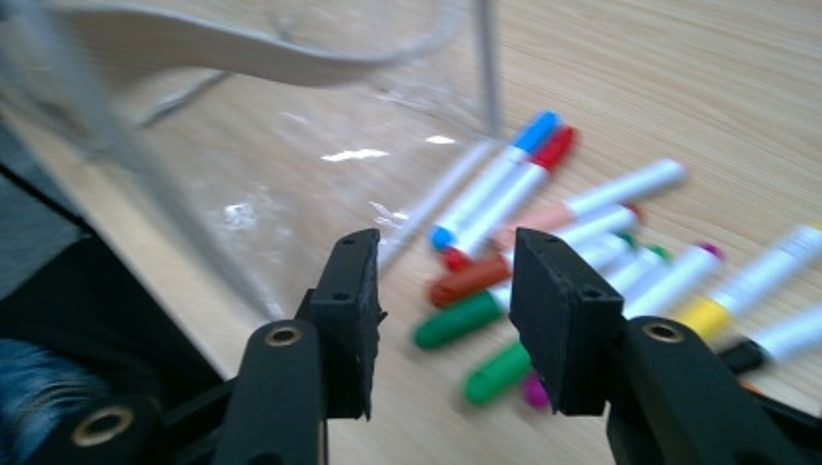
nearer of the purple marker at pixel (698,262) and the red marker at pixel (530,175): the purple marker
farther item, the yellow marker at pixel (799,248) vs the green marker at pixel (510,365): the yellow marker
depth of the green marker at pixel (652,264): 0.221 m
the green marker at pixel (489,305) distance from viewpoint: 0.214 m
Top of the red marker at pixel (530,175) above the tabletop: 0.015 m
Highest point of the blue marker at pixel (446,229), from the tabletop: 0.016 m
